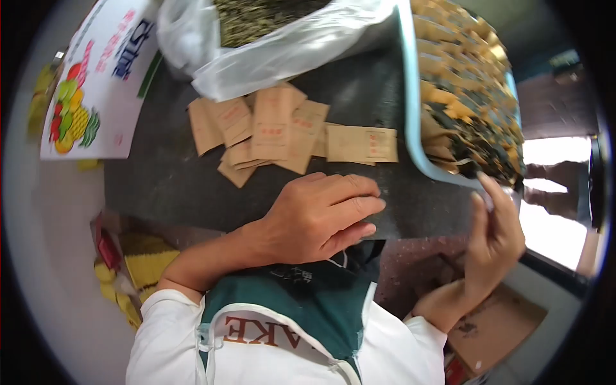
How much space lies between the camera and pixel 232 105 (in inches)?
10.74

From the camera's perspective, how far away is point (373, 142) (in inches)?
10.81

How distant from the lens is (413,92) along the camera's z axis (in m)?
0.188

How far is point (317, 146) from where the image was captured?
0.900 ft

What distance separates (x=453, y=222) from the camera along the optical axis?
0.277 meters

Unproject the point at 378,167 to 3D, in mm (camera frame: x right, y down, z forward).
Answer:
(111, -25, 281)

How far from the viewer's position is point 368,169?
28.3cm

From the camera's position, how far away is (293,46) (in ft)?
0.459

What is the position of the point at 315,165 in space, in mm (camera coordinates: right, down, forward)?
(15, -28, 289)

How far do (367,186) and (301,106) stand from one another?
160 millimetres

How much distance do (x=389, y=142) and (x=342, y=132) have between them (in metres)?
0.074

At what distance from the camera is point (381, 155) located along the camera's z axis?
0.895 feet

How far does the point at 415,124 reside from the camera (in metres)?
0.191

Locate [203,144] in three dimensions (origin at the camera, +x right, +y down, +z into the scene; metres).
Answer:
(-0.167, -0.065, 0.288)

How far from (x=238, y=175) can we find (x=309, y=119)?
13.2cm
